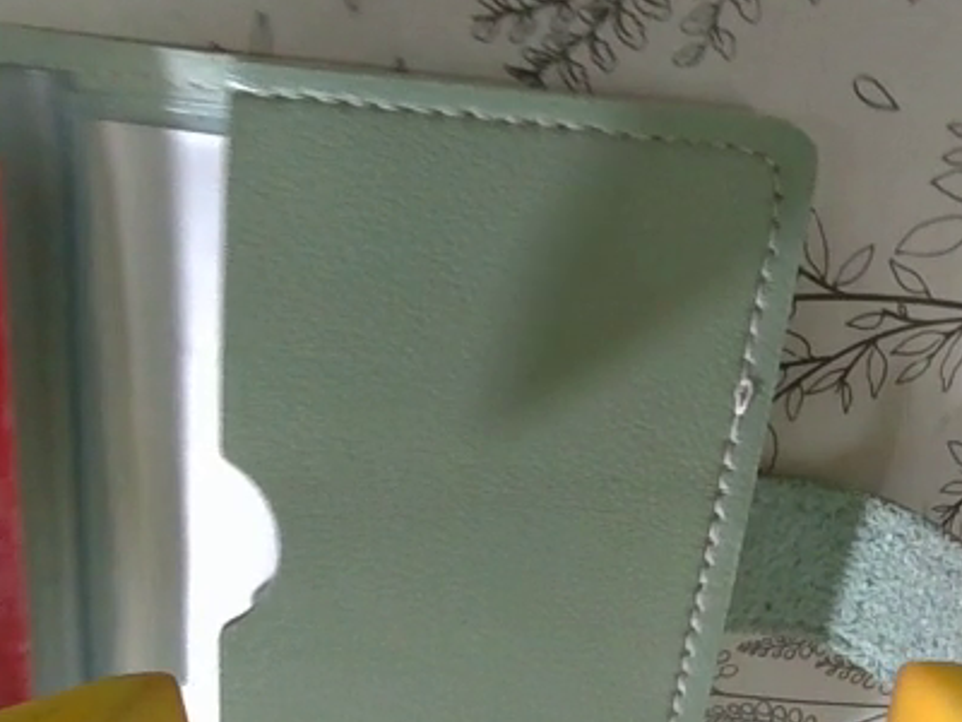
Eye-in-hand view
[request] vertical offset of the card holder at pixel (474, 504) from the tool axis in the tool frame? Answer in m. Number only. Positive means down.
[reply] -0.013
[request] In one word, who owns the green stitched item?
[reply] Unknown
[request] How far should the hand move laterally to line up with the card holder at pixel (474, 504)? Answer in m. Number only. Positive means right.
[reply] -0.007
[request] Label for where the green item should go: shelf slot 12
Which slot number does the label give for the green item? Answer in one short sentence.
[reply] The label says the green item should go in shelf slot 12.
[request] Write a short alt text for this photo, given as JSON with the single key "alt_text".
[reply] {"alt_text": "Close-up of a green stitched leather-like holder with a strap, lying on a surface printed with leafy branches"}
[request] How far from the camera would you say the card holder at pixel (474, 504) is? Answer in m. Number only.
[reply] 0.103
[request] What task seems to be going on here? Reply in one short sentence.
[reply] A gripper seems to be positioned over a green stitched holder, perhaps to handle it or something in it.
